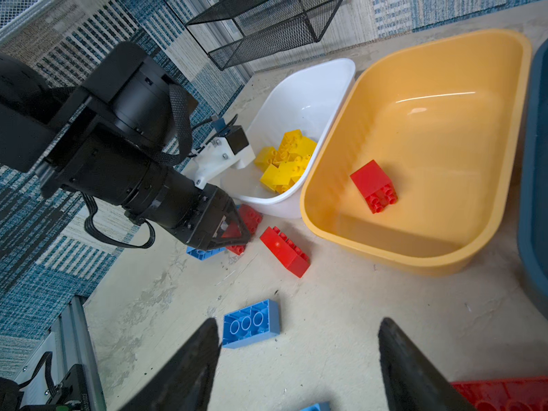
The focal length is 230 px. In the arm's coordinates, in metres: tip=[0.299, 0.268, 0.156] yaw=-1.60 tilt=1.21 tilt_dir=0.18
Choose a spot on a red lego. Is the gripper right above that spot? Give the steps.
Red lego: pixel (374, 184)
Going straight down, the gripper lands at: (383, 373)
Error right in the image ≈ 0.034 m, after correcting for the viewing angle (in raw pixels, the point is left of the landing spot)
Error up in the image ≈ 0.149 m
Image right, in the arm's axes = (cos(yaw), sin(yaw)) = (cos(-1.60), sin(-1.60)) = (-0.029, -1.000)
Image up, in the arm's axes = (-sin(yaw), cos(yaw)) = (1.000, -0.029)
Move = error right × image right + error up × image up = 0.034 × (-0.029, -1.000) + 0.149 × (1.000, -0.029) = (0.148, -0.038) m
New position = tip + move = (0.299, 0.268) + (0.148, -0.038) = (0.447, 0.230) m
Distance to move = √(0.148² + (-0.038)²) = 0.153 m
Lined up (within 0.02 m)? 0.153 ≥ 0.02, so no
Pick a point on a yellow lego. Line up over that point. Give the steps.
Yellow lego: pixel (264, 159)
Going straight down, the gripper lands at: (383, 373)
Error right in the image ≈ -0.121 m
Error up in the image ≈ 0.273 m
Image right, in the arm's axes = (cos(yaw), sin(yaw)) = (cos(-1.60), sin(-1.60)) = (-0.029, -1.000)
Image up, in the arm's axes = (-sin(yaw), cos(yaw)) = (1.000, -0.029)
Move = error right × image right + error up × image up = -0.121 × (-0.029, -1.000) + 0.273 × (1.000, -0.029) = (0.277, 0.113) m
New position = tip + move = (0.299, 0.268) + (0.277, 0.113) = (0.576, 0.381) m
Distance to move = √(0.277² + 0.113²) = 0.299 m
Lined up to begin with (within 0.02 m)? 0.299 ≥ 0.02, so no
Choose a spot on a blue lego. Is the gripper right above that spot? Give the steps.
Blue lego: pixel (251, 326)
Going straight down, the gripper lands at: (383, 373)
Error right in the image ≈ -0.127 m
Error up in the image ≈ 0.042 m
Image right, in the arm's axes = (cos(yaw), sin(yaw)) = (cos(-1.60), sin(-1.60)) = (-0.029, -1.000)
Image up, in the arm's axes = (-sin(yaw), cos(yaw)) = (1.000, -0.029)
Move = error right × image right + error up × image up = -0.127 × (-0.029, -1.000) + 0.042 × (1.000, -0.029) = (0.046, 0.126) m
New position = tip + move = (0.299, 0.268) + (0.046, 0.126) = (0.345, 0.394) m
Distance to move = √(0.046² + 0.126²) = 0.134 m
Lined up (within 0.02 m)? 0.134 ≥ 0.02, so no
